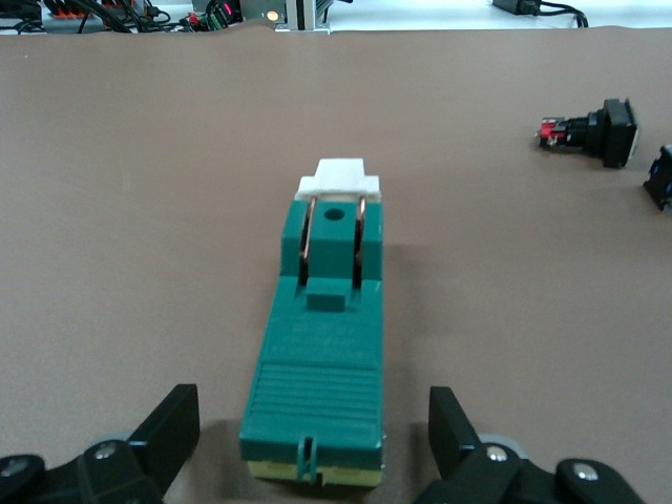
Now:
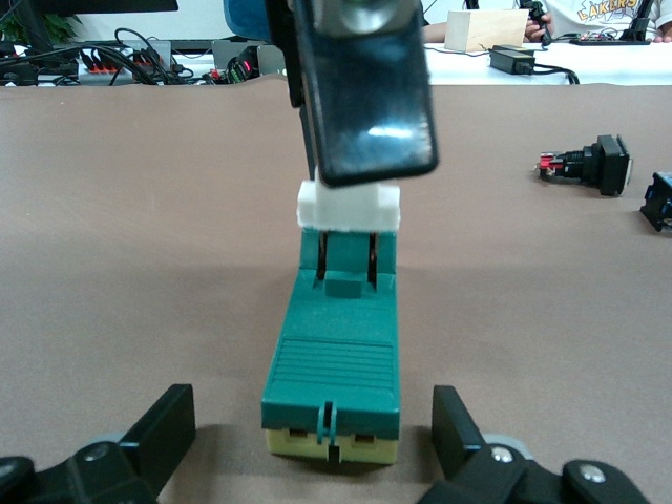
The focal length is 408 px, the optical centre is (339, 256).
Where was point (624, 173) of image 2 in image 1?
[629, 144]
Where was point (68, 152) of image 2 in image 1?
[35, 120]
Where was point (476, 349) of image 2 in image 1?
[465, 352]
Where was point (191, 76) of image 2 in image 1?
[167, 20]
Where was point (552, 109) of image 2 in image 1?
[557, 60]
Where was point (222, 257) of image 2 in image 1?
[202, 248]
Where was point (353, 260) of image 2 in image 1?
[337, 264]
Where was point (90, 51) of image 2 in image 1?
out of view
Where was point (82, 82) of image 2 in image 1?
[47, 29]
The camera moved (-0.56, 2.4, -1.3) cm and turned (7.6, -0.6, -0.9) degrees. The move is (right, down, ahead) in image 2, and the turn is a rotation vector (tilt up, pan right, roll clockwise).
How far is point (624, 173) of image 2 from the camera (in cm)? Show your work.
Match in image 1: (629, 144)
Lens distortion: small
Without the rotation = (629, 144) rotated by (-7.6, 0.6, 0.9) degrees = (629, 204)
Shift in y = 204 - 173 = 31 px
Pixels from centre = 204 - 256 = -52 px
Depth = (focal length * move down - pixels from centre * move ahead) / shift = (408 * 2.4 - (-52) * (-1.3)) / 31 = (979.2 - 67.6) / 31 = 911.6 / 31 = 29.4 cm
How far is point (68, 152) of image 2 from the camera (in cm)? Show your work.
Match in image 1: (35, 120)
Lens distortion: small
Without the rotation = (35, 120) rotated by (-7.6, 0.6, 0.9) degrees = (54, 174)
Shift in y = 174 - 152 = 22 px
Pixels from centre = 174 - 256 = -82 px
Depth = (focal length * move down - pixels from centre * move ahead) / shift = (408 * 2.4 - (-82) * (-1.3)) / 22 = (979.2 - 106.6) / 22 = 872.6 / 22 = 39.7 cm
